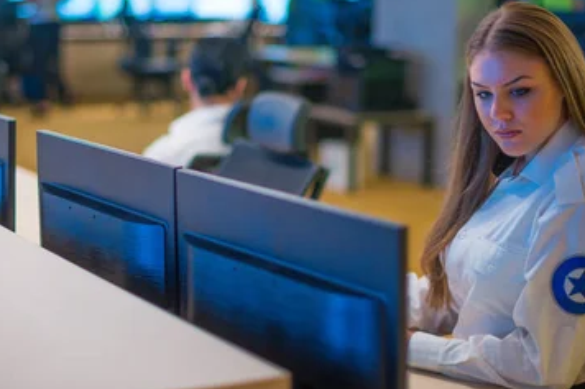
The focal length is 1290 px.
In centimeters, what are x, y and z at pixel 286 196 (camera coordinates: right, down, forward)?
(-1, 0, 143)

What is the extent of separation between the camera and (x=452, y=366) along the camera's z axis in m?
2.02

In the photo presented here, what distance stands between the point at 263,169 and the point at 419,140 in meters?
5.08

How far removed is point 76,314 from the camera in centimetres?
142

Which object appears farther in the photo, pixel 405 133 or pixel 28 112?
pixel 28 112

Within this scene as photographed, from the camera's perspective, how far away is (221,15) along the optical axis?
14.9m

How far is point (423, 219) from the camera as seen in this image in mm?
7196

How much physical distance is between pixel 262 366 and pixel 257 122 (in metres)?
2.28

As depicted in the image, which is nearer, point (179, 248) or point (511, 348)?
point (179, 248)

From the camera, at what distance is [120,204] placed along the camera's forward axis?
1792 millimetres

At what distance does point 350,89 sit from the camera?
7.98m

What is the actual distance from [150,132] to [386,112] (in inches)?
141

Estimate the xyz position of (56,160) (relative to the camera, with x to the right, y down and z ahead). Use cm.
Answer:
(-37, -5, 200)

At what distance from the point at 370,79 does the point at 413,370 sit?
589 cm

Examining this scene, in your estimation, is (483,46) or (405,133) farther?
(405,133)

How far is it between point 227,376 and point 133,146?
900 cm

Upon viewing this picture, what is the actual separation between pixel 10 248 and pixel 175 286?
242 mm

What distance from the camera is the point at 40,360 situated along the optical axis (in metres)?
1.25

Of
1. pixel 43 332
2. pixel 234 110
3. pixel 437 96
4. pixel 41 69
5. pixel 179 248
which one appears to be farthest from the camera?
pixel 41 69

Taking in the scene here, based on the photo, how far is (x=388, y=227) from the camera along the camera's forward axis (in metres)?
1.27

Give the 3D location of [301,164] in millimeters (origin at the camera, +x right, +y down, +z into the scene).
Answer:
(23, -77, 3352)

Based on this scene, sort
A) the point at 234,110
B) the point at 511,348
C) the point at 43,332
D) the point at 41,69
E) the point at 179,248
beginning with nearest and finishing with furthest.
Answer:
the point at 43,332 < the point at 179,248 < the point at 511,348 < the point at 234,110 < the point at 41,69

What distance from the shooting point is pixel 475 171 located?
235cm
